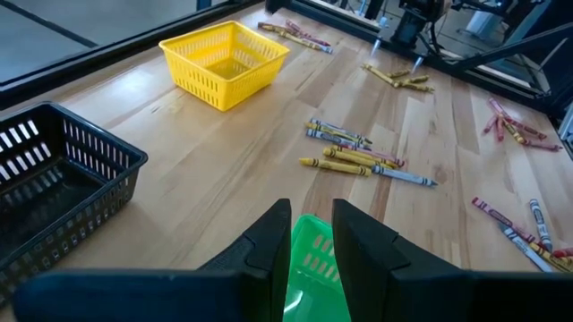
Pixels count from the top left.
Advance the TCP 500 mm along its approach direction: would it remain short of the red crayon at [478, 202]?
nope
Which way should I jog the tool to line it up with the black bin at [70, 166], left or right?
left
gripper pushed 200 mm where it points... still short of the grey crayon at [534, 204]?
yep
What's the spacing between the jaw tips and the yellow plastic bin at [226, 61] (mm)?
418 mm
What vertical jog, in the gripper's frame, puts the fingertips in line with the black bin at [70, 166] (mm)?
down: 39 mm
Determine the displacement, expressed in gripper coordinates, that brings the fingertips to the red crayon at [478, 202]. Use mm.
right: 236 mm, then down: 120 mm, then forward: 238 mm
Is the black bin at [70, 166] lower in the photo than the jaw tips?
nope
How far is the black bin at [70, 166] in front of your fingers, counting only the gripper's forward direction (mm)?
153 mm
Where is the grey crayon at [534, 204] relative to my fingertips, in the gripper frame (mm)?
right: 330 mm, then down: 134 mm, then forward: 259 mm
